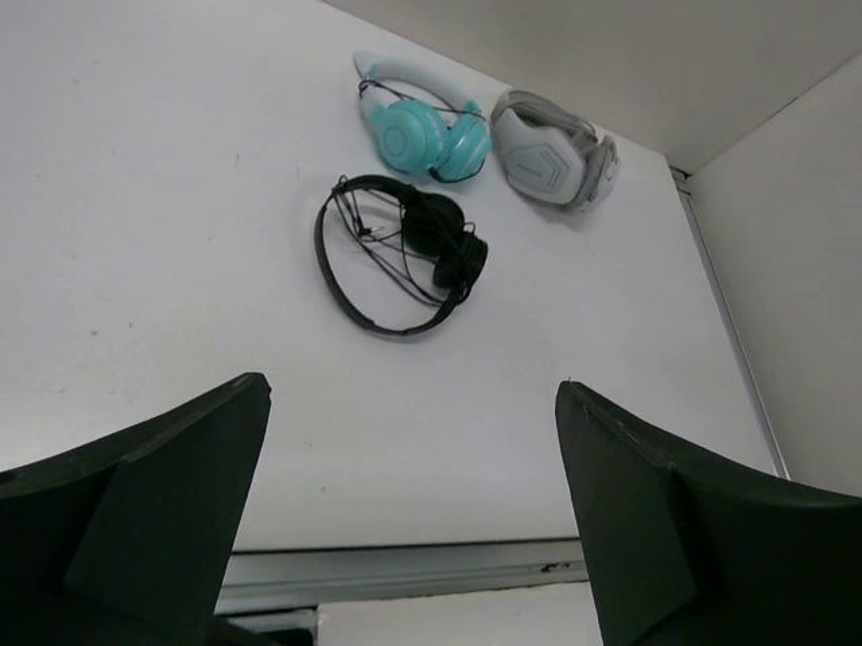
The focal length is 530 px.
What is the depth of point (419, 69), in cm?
72.3
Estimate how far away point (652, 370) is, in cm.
73.2
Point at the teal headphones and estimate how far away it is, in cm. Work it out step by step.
Position in the image: (418, 144)
Edge pixels: (360, 94), (485, 156)
Size in the image = √((485 − 360)² + (156 − 94)²) = 140 px
Physical size ≈ 16.8 cm
Distance = focal length × physical size ÷ size in the image = 530 × 16.8 ÷ 140 = 63.6 cm
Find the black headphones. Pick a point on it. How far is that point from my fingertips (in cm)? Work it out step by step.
Where the fingertips would meet: pixel (409, 387), depth ≈ 14.9 cm
Black headphones: pixel (435, 234), depth ≈ 57.7 cm
Ahead = object depth − fingertip depth = 57.7 − 14.9 = 42.8 cm
Right of the fingertips ≈ 1.1 cm
Down from the fingertips ≈ -11.8 cm
Distance = √(ahead² + right² + down²) = √(42.8² + 1.1² + (-11.8)²) = 44.4 cm
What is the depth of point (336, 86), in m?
0.655
